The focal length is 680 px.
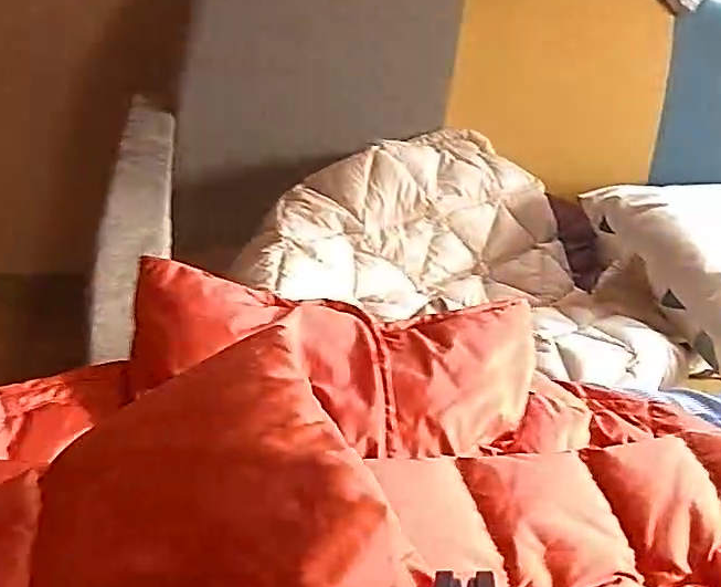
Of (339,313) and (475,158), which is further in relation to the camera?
(475,158)

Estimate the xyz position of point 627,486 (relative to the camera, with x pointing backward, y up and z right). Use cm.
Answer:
(-29.2, -8.8, 12.5)

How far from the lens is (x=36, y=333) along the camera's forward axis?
1.17 m

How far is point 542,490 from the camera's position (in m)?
0.28

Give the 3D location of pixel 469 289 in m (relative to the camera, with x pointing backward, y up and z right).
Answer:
(-0.786, 0.006, 0.126)

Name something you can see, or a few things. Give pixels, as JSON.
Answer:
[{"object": "puffy sleeve", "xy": [146, 573]}]

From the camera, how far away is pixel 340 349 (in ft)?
1.10

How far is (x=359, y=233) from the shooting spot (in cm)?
74.0

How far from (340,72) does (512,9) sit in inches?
10.51

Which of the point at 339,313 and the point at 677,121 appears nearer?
the point at 339,313

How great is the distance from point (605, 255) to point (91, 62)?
912 millimetres

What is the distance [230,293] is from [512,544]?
0.575ft

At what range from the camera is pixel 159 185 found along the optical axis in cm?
64.3

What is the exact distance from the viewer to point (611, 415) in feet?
1.24

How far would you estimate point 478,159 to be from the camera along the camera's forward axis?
84.5cm

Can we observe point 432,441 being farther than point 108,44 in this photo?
No

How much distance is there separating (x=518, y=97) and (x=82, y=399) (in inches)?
32.21

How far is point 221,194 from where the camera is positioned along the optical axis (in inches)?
35.27
